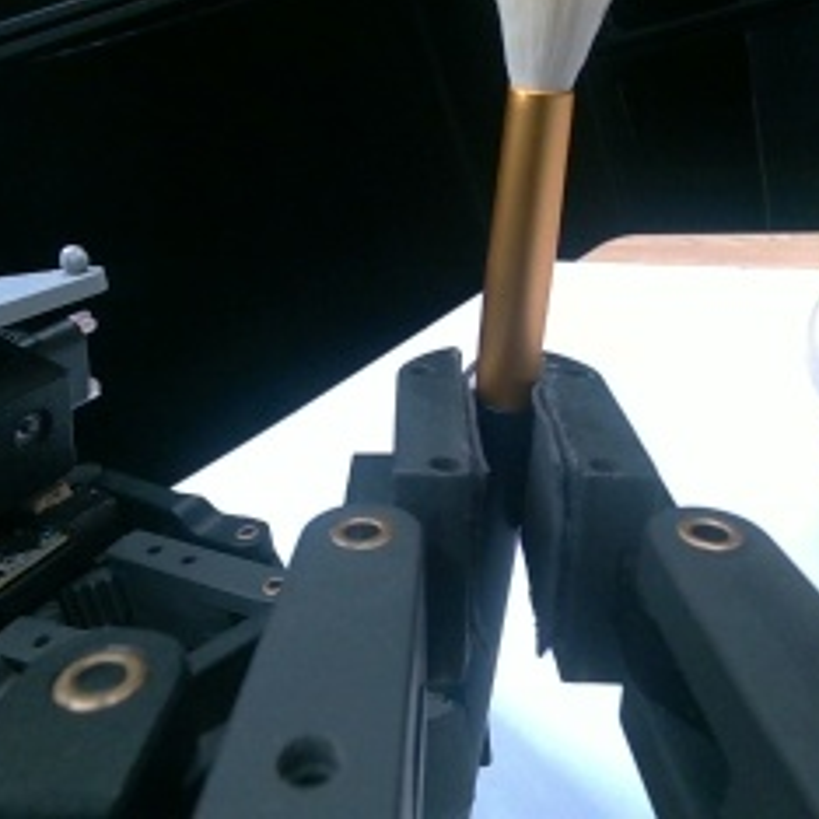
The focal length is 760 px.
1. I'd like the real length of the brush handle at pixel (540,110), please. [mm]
Approximately 40 millimeters
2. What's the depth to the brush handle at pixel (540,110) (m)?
Approximately 0.09 meters
